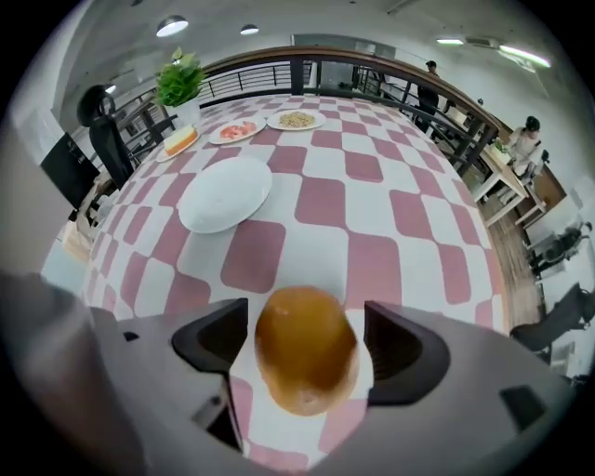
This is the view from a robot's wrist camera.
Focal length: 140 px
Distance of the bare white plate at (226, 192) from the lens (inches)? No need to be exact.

8 in

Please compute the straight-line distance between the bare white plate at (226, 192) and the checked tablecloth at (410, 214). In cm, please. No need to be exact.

28 cm

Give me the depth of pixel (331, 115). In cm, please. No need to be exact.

34 cm

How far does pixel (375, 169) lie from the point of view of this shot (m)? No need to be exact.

0.22 m

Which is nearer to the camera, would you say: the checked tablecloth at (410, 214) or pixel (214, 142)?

the checked tablecloth at (410, 214)

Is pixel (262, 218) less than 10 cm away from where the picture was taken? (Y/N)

N

